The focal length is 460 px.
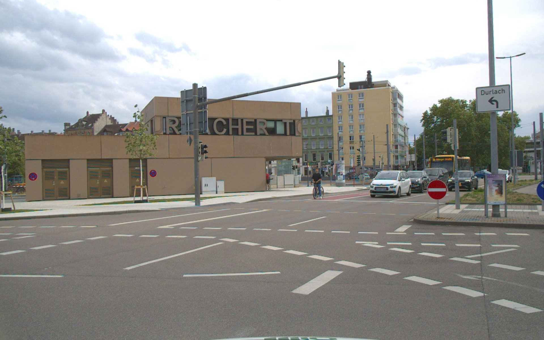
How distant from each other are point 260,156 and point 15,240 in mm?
29460

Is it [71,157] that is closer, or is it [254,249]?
[254,249]

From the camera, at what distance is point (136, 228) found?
12790mm

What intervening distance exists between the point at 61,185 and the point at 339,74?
917 inches

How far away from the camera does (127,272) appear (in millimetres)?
7091

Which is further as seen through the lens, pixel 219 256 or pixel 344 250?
pixel 344 250

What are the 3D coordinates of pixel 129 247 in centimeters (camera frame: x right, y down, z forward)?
(-302, 157, 940)

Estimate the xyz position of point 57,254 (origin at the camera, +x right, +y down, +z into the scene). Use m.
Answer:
(-4.13, 1.57, 8.63)

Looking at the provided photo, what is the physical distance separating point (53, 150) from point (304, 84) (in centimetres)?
2094

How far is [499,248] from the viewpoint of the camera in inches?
354

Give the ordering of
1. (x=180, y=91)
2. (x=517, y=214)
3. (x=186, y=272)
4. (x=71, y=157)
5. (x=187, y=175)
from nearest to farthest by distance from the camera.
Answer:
(x=186, y=272), (x=517, y=214), (x=180, y=91), (x=71, y=157), (x=187, y=175)

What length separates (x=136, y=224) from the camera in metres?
13.6

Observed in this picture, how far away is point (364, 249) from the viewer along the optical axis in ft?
29.7

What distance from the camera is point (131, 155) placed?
35414 millimetres

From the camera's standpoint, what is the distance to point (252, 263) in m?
7.75

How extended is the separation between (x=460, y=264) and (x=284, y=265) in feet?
9.45

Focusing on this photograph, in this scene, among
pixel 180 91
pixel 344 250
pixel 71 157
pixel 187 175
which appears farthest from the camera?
pixel 187 175

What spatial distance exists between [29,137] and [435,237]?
30775 mm

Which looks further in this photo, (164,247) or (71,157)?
(71,157)

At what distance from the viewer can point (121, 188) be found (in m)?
35.0

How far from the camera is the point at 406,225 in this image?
13.0 metres

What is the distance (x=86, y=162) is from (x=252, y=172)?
43.3 ft

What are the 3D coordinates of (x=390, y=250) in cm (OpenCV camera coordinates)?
(224, 156, 902)
